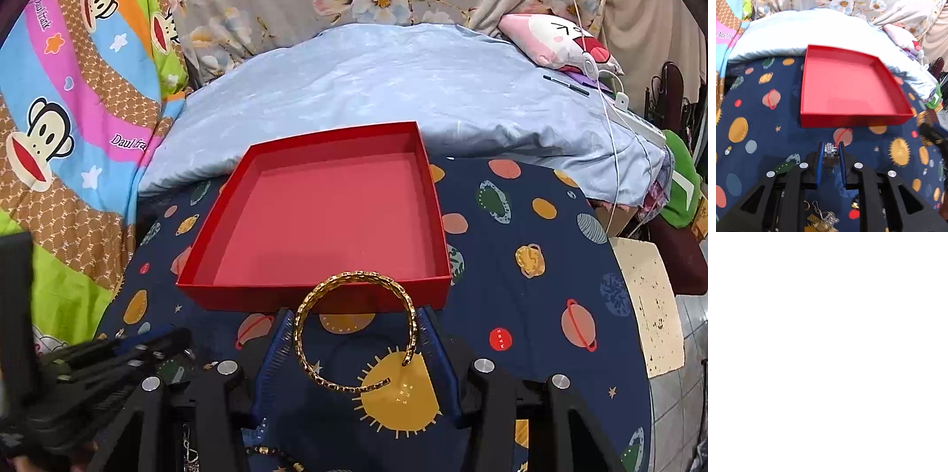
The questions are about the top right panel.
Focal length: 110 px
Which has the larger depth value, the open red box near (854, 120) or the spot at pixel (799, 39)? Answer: spot at pixel (799, 39)
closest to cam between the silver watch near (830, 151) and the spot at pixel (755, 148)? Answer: silver watch near (830, 151)
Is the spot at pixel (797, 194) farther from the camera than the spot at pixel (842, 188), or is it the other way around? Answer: spot at pixel (842, 188)
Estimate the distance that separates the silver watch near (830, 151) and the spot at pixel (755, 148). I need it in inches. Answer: 5.2
